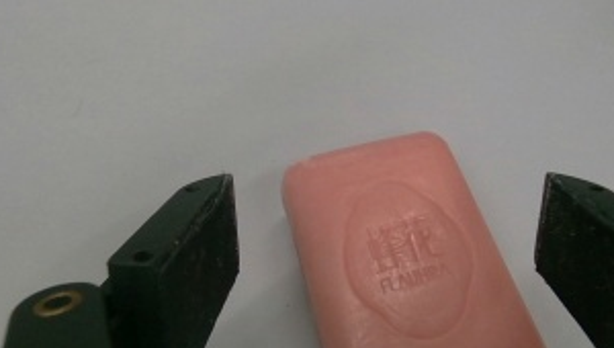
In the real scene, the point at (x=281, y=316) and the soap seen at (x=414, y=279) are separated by 46 millimetres, point to point.
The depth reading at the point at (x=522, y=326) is 105 millimetres.
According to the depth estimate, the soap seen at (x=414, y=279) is 110 millimetres from the camera.
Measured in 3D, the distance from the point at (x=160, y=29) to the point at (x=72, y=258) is 105 millimetres.
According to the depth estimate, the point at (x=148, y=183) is 162 millimetres from the camera.
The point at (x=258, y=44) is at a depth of 194 millimetres.
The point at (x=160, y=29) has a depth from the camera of 201 millimetres.
